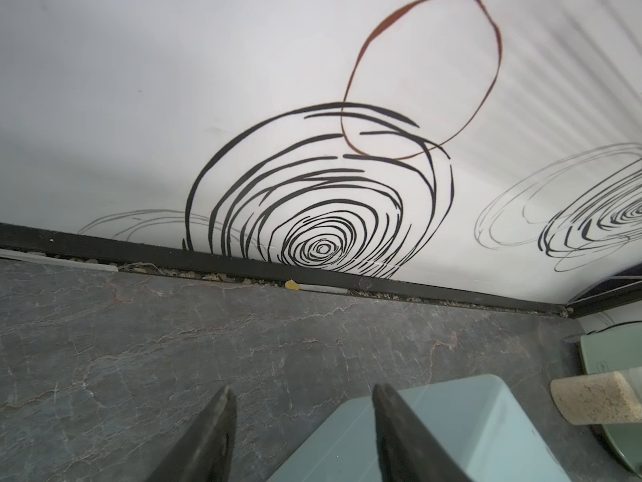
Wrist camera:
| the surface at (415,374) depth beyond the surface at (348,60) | 0.165 metres. |
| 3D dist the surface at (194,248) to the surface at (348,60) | 0.225 metres. |
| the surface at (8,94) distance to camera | 0.151 metres. |
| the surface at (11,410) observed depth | 0.159 metres. |
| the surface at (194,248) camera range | 0.288 metres. |
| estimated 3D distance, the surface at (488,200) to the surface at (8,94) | 0.440 metres. |
